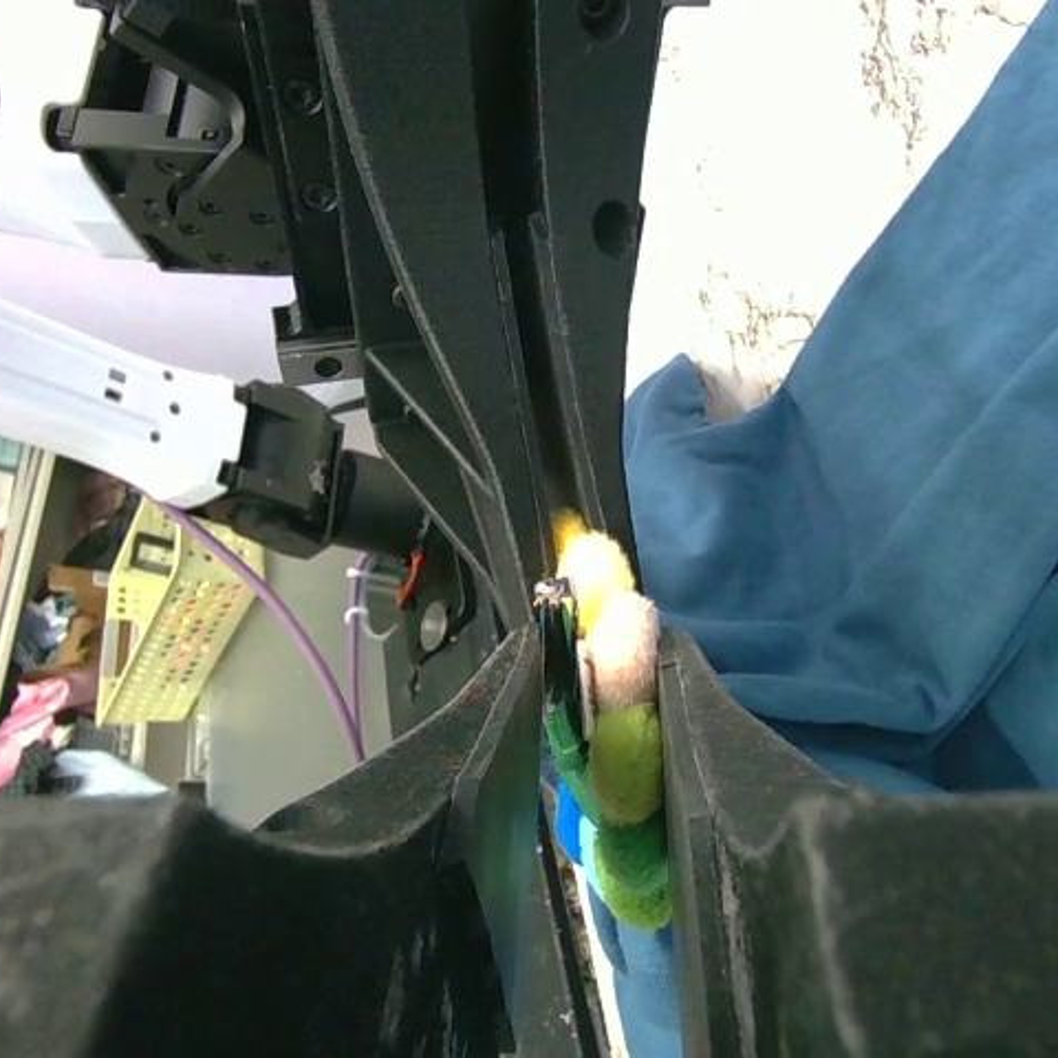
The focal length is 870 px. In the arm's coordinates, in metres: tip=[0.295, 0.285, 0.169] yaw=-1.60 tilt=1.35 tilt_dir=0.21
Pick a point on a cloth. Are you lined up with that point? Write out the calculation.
Cloth: pixel (1017, 545)
Spot straight below the gripper: (610, 648)
Error right in the image ≈ 0.017 m
Error up in the image ≈ 0.048 m
Image right, in the arm's axes = (cos(yaw), sin(yaw)) = (cos(-1.60), sin(-1.60)) = (-0.029, -1.000)
Image up, in the arm's axes = (-sin(yaw), cos(yaw)) = (1.000, -0.029)
Move = error right · image right + error up · image up = 0.017 · (-0.029, -1.000) + 0.048 · (1.000, -0.029) = (0.048, -0.018) m
New position = tip + move = (0.295, 0.285) + (0.048, -0.018) = (0.343, 0.267) m
Distance to move = √(0.048² + (-0.018)²) = 0.051 m
Lined up (within 0.02 m)? 0.051 ≥ 0.02, so no
